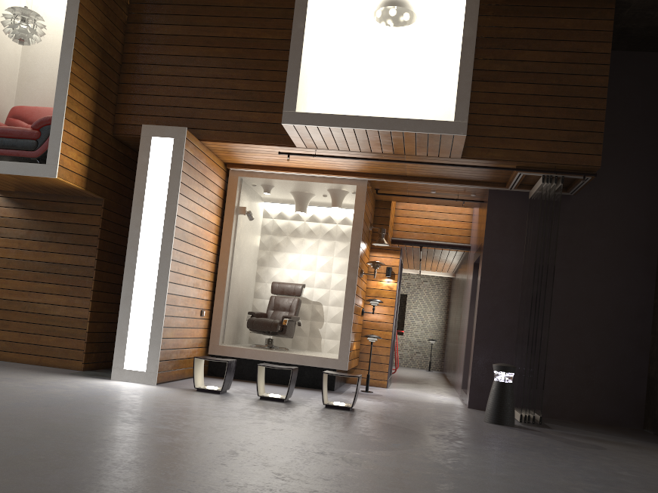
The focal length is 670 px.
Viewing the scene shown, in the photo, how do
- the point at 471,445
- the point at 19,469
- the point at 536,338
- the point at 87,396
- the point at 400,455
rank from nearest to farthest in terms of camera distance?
the point at 19,469 < the point at 400,455 < the point at 471,445 < the point at 87,396 < the point at 536,338

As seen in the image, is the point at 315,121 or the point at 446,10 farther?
the point at 446,10

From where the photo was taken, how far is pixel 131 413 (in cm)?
553

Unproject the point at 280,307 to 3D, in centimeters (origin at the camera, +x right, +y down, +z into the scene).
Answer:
(-77, 98, 1062)

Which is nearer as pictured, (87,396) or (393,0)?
(87,396)

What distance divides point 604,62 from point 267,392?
18.4ft

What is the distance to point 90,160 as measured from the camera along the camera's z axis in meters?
8.20

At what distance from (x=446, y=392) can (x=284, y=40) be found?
6.22m

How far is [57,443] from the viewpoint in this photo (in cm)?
408

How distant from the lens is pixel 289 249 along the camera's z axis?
36.8ft

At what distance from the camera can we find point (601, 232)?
912 centimetres

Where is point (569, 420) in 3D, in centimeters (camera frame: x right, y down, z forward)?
(321, 232, 885)

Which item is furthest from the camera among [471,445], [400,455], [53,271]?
[53,271]

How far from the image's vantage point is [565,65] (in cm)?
807

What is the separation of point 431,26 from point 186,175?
152 inches

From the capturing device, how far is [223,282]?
957 centimetres

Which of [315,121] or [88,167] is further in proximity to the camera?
[88,167]

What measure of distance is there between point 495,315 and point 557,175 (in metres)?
2.11

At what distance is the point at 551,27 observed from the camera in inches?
321

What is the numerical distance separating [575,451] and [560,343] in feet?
10.0

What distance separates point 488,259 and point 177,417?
5248 millimetres

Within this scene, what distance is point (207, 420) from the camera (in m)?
5.57

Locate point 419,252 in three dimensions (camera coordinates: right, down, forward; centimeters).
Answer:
(176, 12, 1308)
